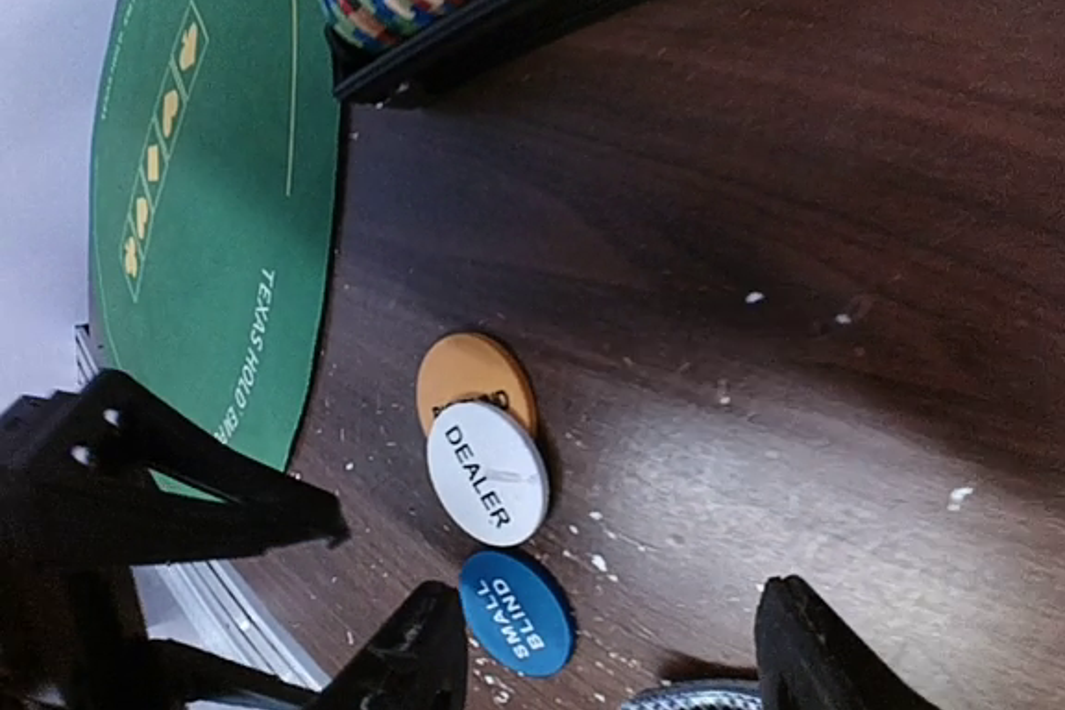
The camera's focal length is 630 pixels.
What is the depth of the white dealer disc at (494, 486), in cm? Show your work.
Real size ≈ 4.7 cm
Edges: (454, 405), (523, 543)
Size in the image = √((523 - 454)² + (543 - 405)²) = 154 px
Distance from the camera = focal length × real size / size in the image = 630 × 4.7 / 154 = 19.2 cm
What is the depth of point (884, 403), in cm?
12.7
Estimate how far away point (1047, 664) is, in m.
0.104
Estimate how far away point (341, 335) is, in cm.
23.1
